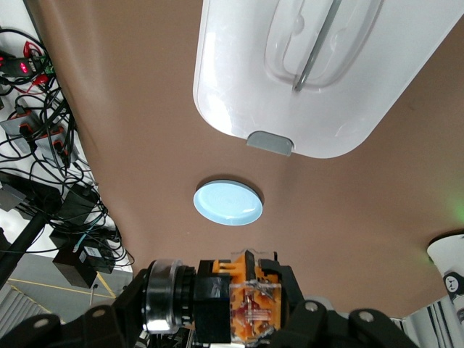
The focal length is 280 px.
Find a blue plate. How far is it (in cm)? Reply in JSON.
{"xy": [226, 202], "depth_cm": 74.9}
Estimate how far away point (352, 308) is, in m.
1.15
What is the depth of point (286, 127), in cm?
36.6
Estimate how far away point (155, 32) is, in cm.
45.6
